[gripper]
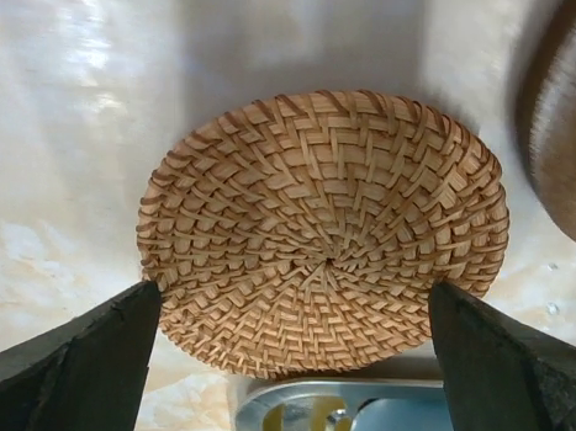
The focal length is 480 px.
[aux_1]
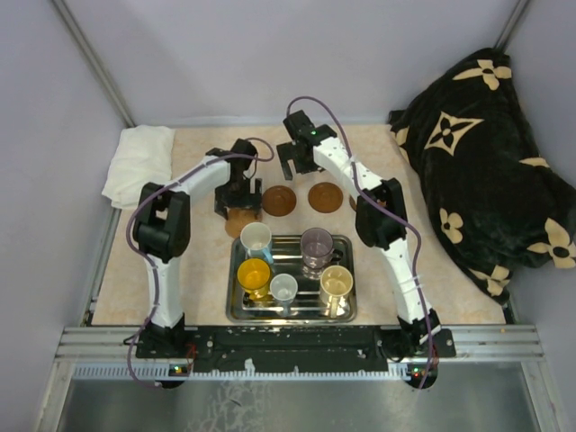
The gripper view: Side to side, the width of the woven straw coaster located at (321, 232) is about 10 centimeters.
